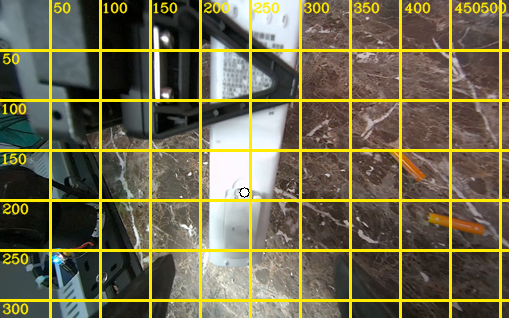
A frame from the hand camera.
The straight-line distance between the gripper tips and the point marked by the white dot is 4 cm.
